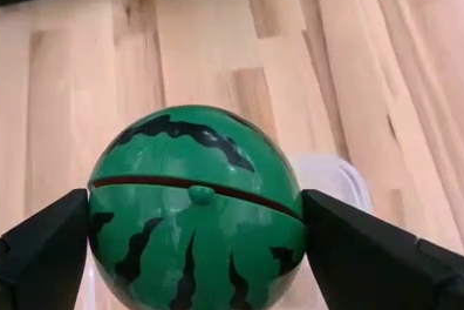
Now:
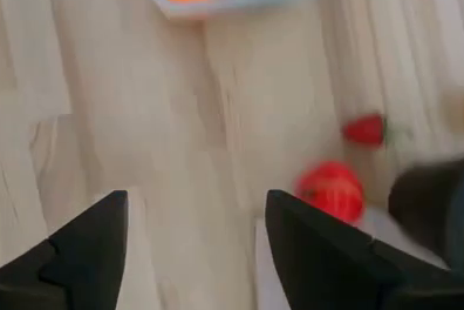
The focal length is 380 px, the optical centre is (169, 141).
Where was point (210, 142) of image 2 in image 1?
out of view
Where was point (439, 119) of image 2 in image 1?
out of view
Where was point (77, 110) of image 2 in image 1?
out of view
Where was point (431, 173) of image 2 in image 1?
out of view
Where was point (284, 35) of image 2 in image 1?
out of view
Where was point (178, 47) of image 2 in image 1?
out of view
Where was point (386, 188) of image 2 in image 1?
out of view
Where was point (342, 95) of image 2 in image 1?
out of view
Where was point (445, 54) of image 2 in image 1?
out of view
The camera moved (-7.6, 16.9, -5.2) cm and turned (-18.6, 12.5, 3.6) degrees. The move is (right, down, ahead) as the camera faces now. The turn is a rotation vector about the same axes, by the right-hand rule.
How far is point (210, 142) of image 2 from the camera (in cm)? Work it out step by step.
Match in image 1: out of view, so can't triangulate
Depth ≈ 36.7 cm
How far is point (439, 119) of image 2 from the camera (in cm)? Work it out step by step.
Match in image 1: out of view, so can't triangulate
Depth ≈ 37.4 cm
